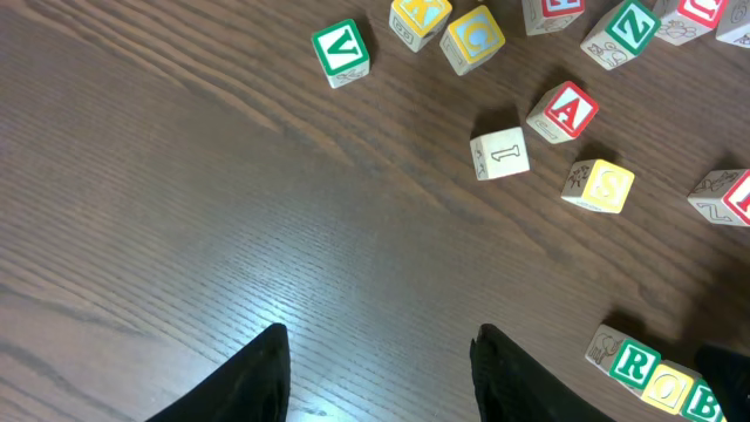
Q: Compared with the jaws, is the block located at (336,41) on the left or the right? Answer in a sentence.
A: Pretty sure it's left.
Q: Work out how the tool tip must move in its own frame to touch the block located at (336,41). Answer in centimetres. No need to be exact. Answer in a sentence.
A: It's 3 centimeters left, 6 centimeters up and 20 centimeters forward.
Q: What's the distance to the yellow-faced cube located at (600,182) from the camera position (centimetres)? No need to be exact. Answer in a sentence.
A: That's 26 centimeters.
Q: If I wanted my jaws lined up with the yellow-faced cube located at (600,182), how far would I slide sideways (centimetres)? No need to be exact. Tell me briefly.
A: Something like 15 centimeters right.
